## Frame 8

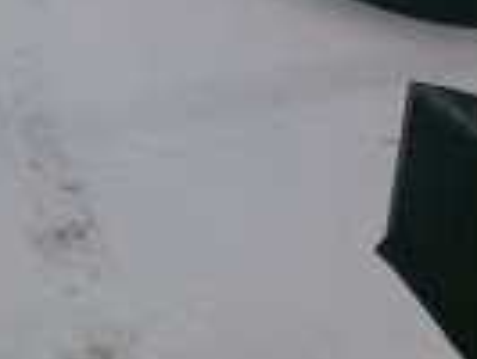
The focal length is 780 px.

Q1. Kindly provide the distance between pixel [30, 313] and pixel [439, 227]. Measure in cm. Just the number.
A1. 11.0

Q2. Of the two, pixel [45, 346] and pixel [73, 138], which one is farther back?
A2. pixel [73, 138]

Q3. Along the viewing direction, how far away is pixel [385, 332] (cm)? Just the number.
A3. 20.6

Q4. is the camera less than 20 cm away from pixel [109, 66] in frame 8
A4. No.

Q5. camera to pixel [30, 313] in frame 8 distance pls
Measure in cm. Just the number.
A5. 18.4

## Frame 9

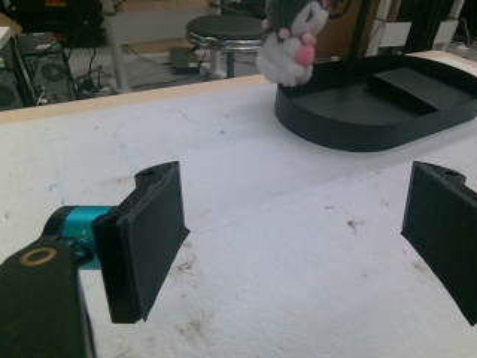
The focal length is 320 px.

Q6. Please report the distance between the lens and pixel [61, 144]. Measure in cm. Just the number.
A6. 29.6

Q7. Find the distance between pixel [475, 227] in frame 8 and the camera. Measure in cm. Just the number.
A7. 9.9

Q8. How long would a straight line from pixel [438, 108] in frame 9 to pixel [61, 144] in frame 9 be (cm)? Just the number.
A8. 39.7

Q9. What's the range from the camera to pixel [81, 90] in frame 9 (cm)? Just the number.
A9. 175.2

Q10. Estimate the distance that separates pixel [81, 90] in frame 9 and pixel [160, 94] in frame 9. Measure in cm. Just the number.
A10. 158.9

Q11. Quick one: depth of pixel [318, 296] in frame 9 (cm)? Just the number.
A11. 18.2

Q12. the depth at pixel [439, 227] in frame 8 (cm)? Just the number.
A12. 10.8

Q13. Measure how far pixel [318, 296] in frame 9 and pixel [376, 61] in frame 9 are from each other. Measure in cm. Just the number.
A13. 38.9

